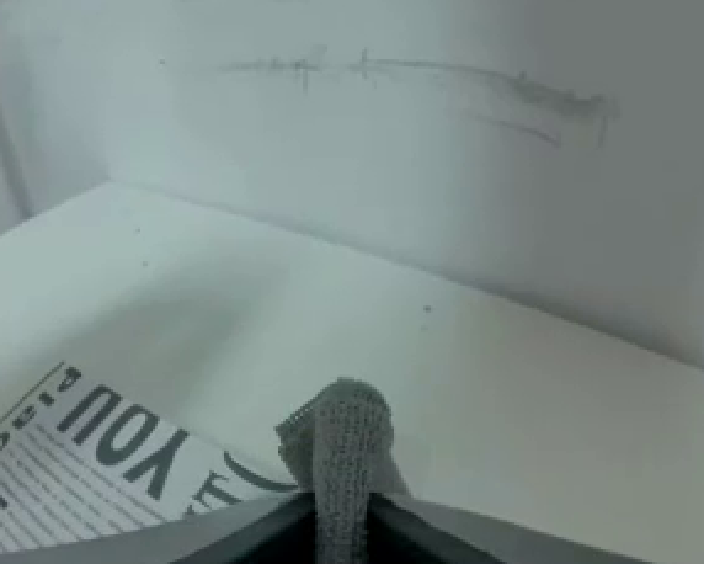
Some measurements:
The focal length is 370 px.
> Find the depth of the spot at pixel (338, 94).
Approx. 24.7 centimeters.
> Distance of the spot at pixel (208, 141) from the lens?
Approx. 31.9 centimeters.
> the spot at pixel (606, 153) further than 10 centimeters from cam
Yes.
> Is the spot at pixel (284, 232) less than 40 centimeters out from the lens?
Yes.
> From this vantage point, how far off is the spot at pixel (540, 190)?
Approx. 21.8 centimeters.
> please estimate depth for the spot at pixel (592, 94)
Approx. 17.9 centimeters.
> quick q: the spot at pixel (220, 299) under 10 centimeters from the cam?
No.
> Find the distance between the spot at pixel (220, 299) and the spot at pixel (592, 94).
Approx. 25.9 centimeters.
